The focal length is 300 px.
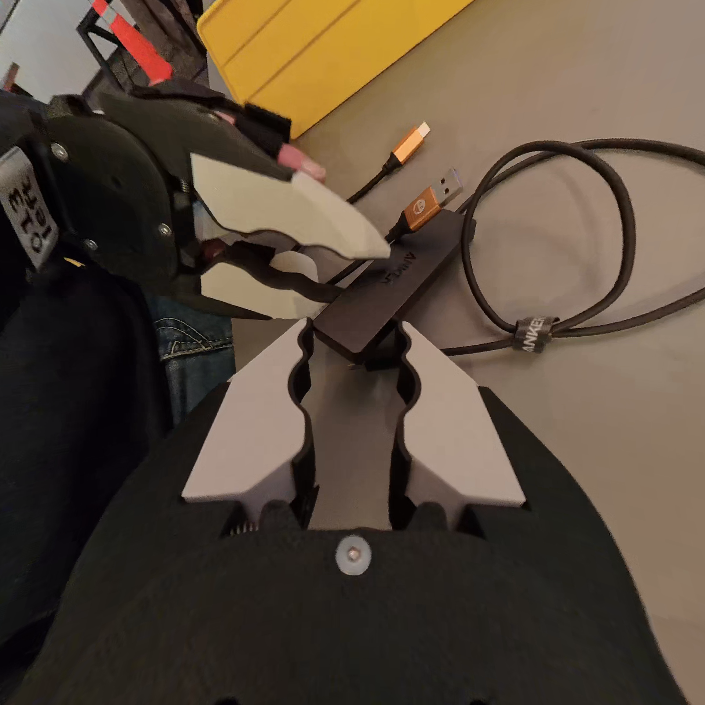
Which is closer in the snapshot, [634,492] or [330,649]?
[330,649]

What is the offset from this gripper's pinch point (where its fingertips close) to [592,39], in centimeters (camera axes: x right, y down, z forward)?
(14.0, -16.8, 2.1)

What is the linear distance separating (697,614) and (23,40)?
539.6cm

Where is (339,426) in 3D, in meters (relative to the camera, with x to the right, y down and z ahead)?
(-0.008, 0.046, 0.186)

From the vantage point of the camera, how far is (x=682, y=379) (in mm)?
119

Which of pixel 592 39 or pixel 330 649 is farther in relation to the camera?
pixel 592 39

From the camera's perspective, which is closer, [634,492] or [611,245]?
[634,492]

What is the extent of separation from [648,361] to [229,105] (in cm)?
22.2

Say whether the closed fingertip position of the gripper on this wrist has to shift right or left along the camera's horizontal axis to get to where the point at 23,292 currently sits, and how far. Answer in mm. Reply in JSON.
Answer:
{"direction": "left", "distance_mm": 123}

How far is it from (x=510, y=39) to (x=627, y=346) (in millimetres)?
221

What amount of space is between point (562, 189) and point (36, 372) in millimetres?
348

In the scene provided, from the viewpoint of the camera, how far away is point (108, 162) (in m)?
0.119

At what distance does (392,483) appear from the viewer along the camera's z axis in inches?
6.28

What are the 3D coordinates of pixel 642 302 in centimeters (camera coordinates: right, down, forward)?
(12.9, -2.2, 13.1)

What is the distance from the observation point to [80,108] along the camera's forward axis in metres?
0.117

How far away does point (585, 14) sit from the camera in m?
0.179

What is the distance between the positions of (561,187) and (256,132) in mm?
160

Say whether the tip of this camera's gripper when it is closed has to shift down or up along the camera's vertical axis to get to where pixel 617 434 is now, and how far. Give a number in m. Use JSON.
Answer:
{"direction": "down", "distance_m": 0.049}

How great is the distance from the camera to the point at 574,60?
0.575 feet

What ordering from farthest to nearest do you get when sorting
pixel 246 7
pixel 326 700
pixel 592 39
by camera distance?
pixel 246 7, pixel 592 39, pixel 326 700

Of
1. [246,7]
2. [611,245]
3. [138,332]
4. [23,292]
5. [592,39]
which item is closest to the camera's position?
[23,292]

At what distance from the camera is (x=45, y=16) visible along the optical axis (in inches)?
111.51

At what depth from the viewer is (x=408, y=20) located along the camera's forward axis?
0.736 ft

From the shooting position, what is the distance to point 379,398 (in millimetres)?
178

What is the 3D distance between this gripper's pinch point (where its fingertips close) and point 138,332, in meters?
0.246

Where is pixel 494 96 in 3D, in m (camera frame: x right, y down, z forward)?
(0.094, -0.169, 0.195)

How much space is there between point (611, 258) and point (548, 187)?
0.054 meters
